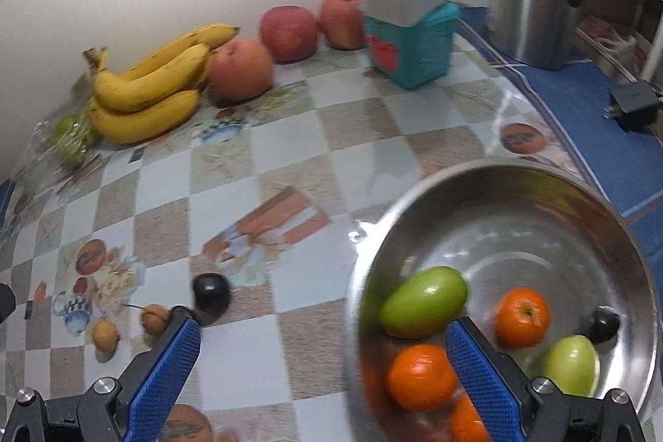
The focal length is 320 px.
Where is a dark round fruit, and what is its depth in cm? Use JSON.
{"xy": [212, 291], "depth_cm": 20.4}
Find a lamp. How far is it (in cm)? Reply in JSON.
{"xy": [412, 38], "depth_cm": 23.3}
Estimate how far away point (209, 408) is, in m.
0.18
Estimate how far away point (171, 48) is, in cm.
30.4
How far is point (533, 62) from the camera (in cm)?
28.3
